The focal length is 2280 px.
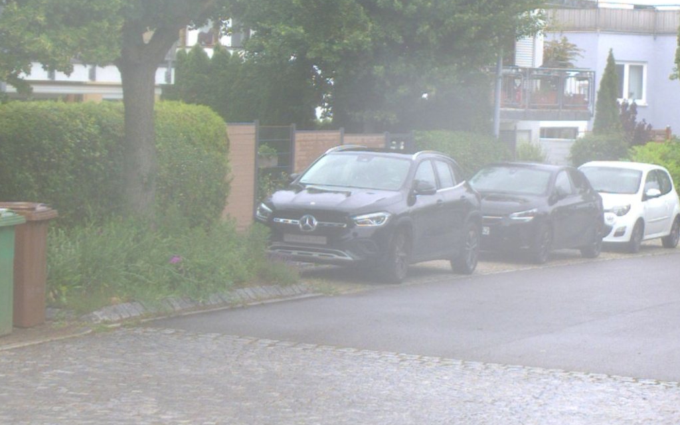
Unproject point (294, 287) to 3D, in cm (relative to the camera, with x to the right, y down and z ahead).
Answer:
(-48, 80, 2427)

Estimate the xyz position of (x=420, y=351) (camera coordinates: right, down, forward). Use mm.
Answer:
(690, 1191, 19627)

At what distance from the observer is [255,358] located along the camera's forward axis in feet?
60.1

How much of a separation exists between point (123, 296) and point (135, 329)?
85 centimetres

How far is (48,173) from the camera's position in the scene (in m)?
26.1

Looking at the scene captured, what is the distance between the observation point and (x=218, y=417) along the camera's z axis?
1464 centimetres

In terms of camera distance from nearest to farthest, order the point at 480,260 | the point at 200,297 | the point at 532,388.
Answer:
the point at 532,388, the point at 200,297, the point at 480,260

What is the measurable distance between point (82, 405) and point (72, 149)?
466 inches

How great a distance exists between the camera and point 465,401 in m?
16.4

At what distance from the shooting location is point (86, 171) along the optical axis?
26841mm

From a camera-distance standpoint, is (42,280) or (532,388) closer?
(532,388)

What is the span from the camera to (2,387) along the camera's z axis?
15727 millimetres

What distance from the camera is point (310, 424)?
14433 millimetres

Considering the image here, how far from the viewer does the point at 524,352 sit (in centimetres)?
2003

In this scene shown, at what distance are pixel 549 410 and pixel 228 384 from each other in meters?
2.46

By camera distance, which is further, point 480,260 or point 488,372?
point 480,260

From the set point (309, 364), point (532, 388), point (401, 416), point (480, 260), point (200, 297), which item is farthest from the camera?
point (480, 260)

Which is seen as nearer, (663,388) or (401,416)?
(401,416)

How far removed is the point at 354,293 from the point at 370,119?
17.0 m

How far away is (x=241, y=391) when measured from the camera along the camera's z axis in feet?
53.1

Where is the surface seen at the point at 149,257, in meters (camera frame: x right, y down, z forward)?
(-1.82, 0.42, 21.66)

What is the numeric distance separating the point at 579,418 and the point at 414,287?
1150 cm

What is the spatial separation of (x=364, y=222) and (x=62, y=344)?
893cm
